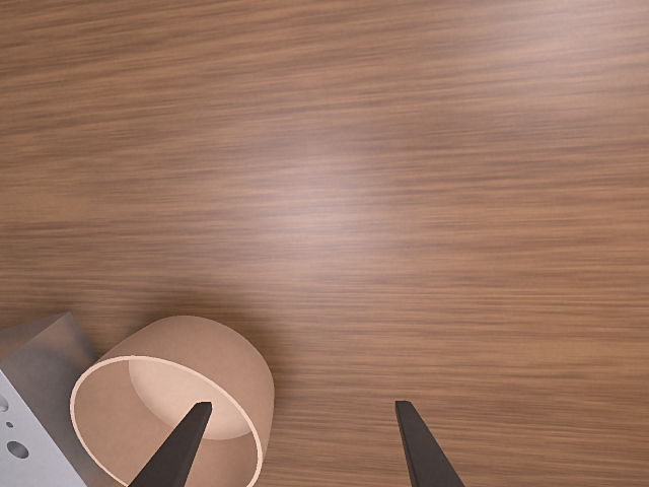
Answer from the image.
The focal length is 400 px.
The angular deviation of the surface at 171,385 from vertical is 90°.
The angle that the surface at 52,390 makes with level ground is 90°.
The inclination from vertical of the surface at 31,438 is 90°.
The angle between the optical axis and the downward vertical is 25°.
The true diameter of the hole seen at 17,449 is 1.8 centimetres.
